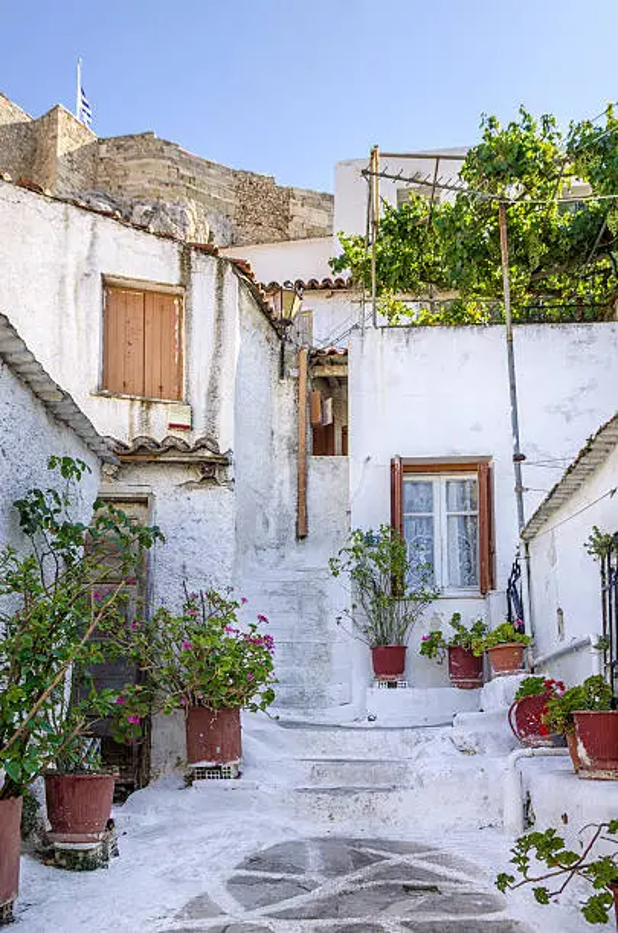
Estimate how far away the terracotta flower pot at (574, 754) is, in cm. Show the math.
Endpoints: (569, 729), (578, 774)
True span ~ 26.2 cm
Span in the image = sqrt((578 - 569)**2 + (774 - 729)**2) = 46 px
Focal length ~ 1030 px
Depth = focal length * true span / span in the image = 1030 * 26.2 / 46 = 586.7 cm
